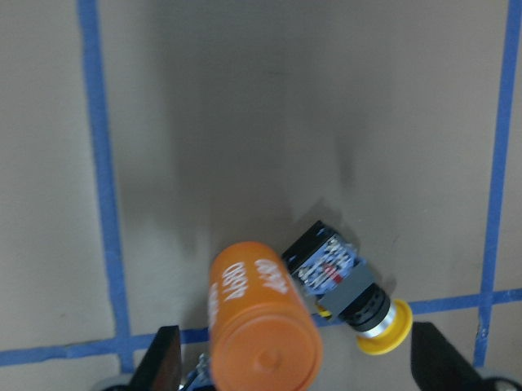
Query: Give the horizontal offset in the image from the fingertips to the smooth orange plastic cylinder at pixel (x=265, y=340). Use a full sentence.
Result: Laterally, the smooth orange plastic cylinder at pixel (x=265, y=340) lies away from the gripper tips by 1.1 centimeters to the left.
